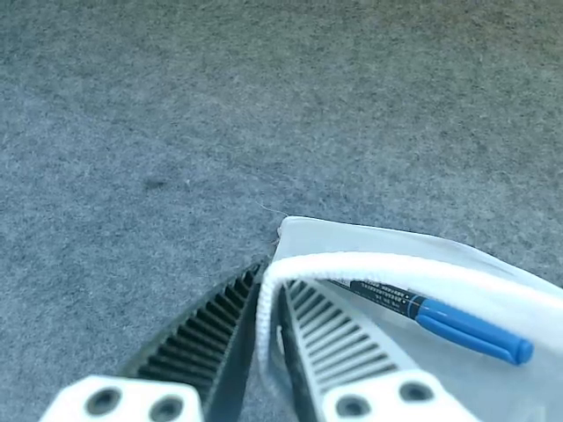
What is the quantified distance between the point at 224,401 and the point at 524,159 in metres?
0.320

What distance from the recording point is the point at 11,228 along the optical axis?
0.320 meters

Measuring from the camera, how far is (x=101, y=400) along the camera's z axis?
72mm

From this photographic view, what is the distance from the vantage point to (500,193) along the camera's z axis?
309 millimetres

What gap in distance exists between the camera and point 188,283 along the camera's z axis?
0.975 ft

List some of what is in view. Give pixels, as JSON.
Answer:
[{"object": "blue pen", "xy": [457, 328]}]

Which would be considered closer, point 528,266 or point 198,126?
point 528,266

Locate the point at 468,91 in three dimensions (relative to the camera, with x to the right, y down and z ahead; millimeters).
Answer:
(160, -103, 342)

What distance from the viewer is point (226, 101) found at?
1.152 ft

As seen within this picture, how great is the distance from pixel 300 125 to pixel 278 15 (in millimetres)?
124

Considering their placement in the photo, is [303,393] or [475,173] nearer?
[303,393]

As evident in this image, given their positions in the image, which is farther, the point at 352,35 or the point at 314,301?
the point at 352,35

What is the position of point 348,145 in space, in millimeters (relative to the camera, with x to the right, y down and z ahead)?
(56, -56, 330)

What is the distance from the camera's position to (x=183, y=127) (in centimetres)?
34.5

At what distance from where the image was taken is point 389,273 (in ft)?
0.355

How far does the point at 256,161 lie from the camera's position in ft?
1.082

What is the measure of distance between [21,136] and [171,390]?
36.1 cm
